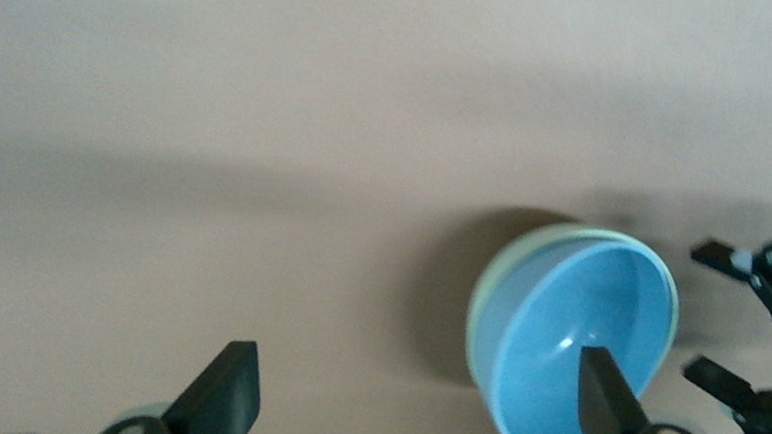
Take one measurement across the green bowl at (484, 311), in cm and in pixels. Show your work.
True span ≈ 12.7 cm
Edges: (485, 403), (650, 249)
Span in pixels = sqrt((650 - 485)^2 + (403 - 249)^2) = 226 px
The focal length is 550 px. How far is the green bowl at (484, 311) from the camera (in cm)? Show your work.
Distance from the camera = focal length * true span / span in pixels = 550 * 12.7 / 226 = 30.9 cm
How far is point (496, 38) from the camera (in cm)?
32.1
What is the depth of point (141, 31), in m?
0.284
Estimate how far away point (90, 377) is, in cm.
33.3
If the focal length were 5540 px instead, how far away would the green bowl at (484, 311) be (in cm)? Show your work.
Distance from the camera = focal length * true span / span in pixels = 5540 * 12.7 / 226 = 311.3 cm
